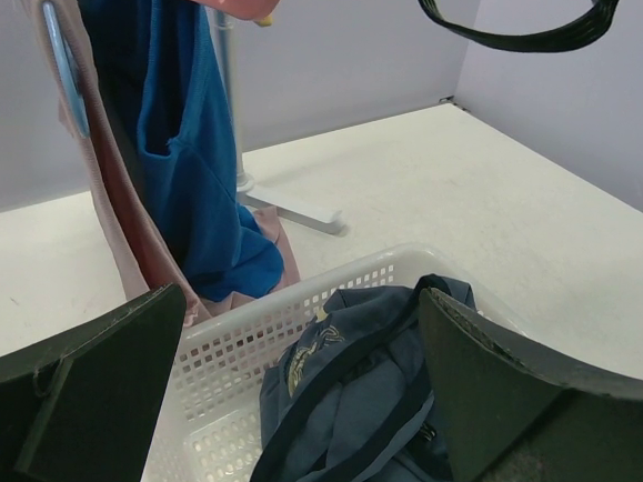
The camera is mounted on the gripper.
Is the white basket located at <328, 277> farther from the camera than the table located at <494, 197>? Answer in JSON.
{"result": false}
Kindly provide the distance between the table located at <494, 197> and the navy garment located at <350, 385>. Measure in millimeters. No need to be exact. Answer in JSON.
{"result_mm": 498}
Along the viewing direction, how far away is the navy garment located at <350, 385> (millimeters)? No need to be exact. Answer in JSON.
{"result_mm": 382}
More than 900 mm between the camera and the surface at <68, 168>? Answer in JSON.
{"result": false}
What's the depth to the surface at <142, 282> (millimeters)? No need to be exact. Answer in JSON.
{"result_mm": 276}
